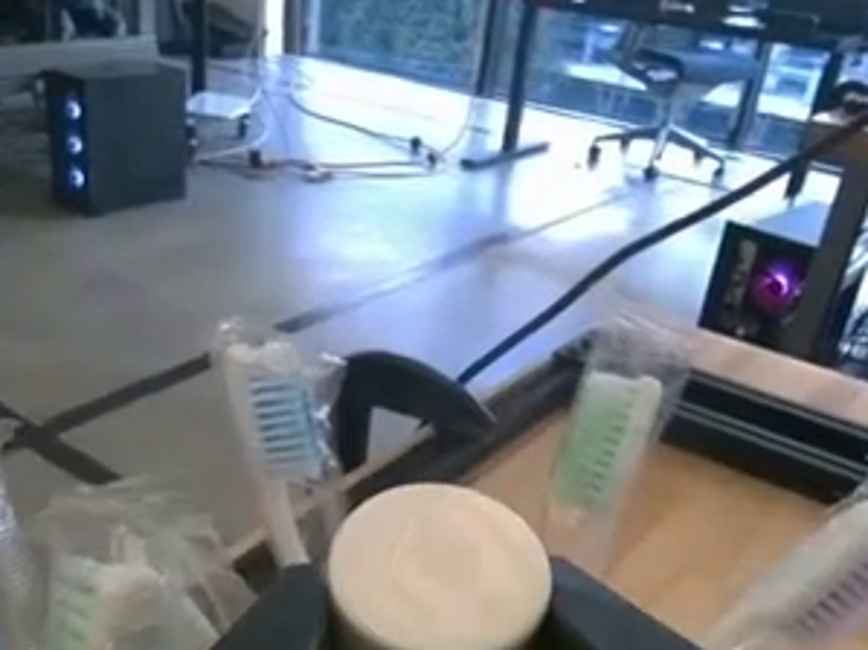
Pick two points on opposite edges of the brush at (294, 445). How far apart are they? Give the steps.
True span ~ 1.6 cm
Endpoints: (248, 458), (321, 439)
Span in pixels = sqrt((321 - 248)**2 + (458 - 439)**2) = 75 px
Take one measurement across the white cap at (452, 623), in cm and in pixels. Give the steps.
True span ~ 1.9 cm
Endpoints: (335, 623), (538, 623)
Span in pixels = 538 - 335 = 203 px
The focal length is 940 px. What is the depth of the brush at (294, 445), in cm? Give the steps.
Distance from the camera = focal length * true span / span in pixels = 940 * 1.6 / 75 = 20.1 cm
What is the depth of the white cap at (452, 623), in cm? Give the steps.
Distance from the camera = focal length * true span / span in pixels = 940 * 1.9 / 203 = 8.8 cm
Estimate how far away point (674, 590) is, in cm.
42.6
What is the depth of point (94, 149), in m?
3.309
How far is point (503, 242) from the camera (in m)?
3.430
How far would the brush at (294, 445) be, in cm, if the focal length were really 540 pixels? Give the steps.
Distance from the camera = focal length * true span / span in pixels = 540 * 1.6 / 75 = 11.5 cm
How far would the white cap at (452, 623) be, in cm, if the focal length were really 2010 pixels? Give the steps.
Distance from the camera = focal length * true span / span in pixels = 2010 * 1.9 / 203 = 18.8 cm
